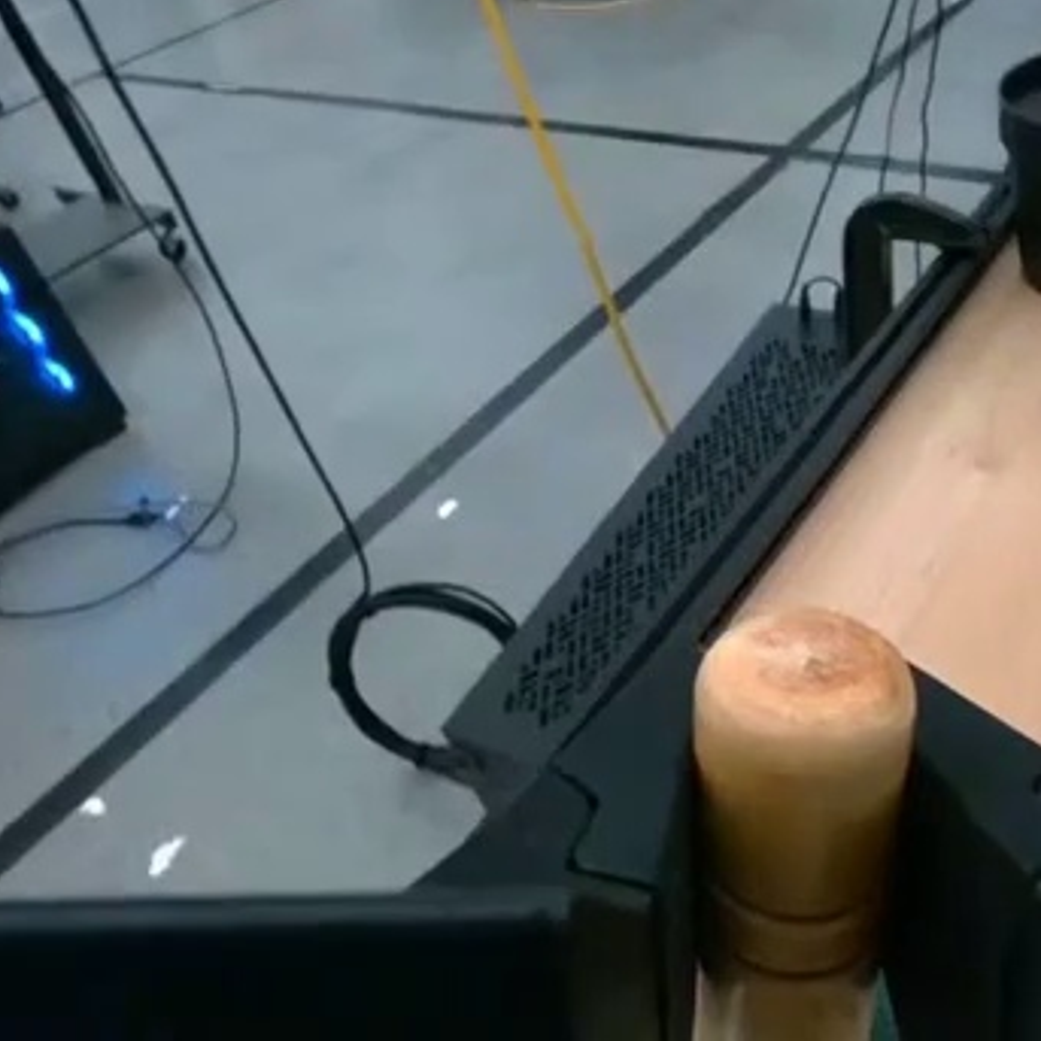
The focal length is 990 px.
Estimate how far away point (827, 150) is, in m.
2.688
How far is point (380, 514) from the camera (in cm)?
182.4
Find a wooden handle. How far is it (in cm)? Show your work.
Position in the image: (802, 696)
Endpoints: (805, 611), (805, 975)
Span in the image = 975 − 611 = 364 px
True span ≈ 3.0 cm
Distance from the camera = focal length × true span / span in the image = 990 × 3.0 / 364 = 8.2 cm
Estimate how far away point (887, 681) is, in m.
0.079
